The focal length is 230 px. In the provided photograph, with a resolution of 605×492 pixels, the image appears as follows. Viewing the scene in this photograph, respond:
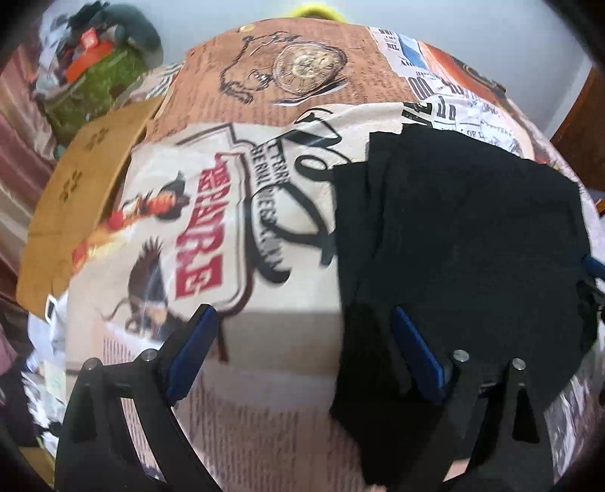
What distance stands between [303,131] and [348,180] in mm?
94

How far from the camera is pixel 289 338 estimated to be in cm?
11.8

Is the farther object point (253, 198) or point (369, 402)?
point (253, 198)

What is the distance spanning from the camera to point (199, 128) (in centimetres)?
26.1

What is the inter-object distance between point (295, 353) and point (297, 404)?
0.03 metres

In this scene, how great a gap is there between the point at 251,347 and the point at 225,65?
1.466ft

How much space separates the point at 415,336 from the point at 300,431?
78 millimetres

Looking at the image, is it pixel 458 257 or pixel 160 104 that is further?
pixel 160 104

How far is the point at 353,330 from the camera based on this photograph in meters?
0.11

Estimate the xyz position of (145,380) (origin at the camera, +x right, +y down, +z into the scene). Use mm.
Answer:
(-52, 45, 53)

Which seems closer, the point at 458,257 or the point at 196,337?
the point at 196,337

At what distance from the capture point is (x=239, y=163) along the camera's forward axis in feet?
0.73

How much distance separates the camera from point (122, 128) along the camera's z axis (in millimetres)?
334

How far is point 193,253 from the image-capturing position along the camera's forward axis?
154 millimetres

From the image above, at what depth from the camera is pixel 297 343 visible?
11.6cm

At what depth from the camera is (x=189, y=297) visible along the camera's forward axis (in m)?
0.14

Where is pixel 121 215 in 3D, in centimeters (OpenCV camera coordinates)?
(-18.8, -2.9, 18.4)
